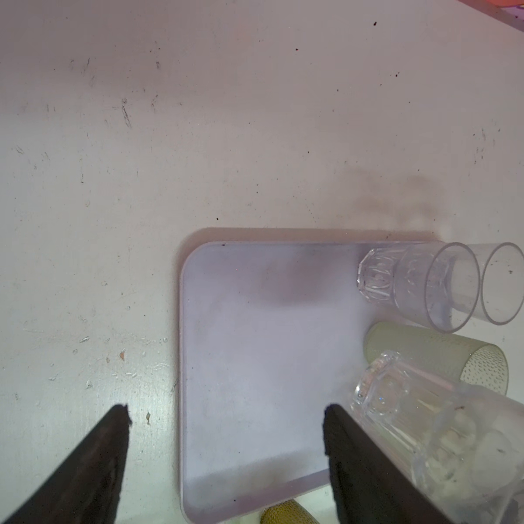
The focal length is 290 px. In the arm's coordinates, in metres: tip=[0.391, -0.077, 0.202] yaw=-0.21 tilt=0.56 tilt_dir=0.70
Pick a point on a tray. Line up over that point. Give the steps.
Tray: pixel (257, 363)
Spot straight below the gripper: (148, 310)
Gap right in the image ≈ 0.113 m
Gap up in the image ≈ -0.061 m
Image right, in the arm's axes = (cos(yaw), sin(yaw)) = (cos(-0.21), sin(-0.21)) = (0.978, -0.208)
Image up, in the arm's axes = (-sin(yaw), cos(yaw)) = (0.208, 0.978)
Move = gap right * image right + gap up * image up = 0.113 * (0.978, -0.208) + (-0.061) * (0.208, 0.978) = (0.098, -0.083) m
Target = tip + move = (0.391, -0.077) + (0.098, -0.083) = (0.489, -0.160) m
Distance to move = sqrt(0.098^2 + (-0.083)^2) = 0.128 m
Lined up before the move (within 0.02 m)? 0.128 >= 0.02, so no
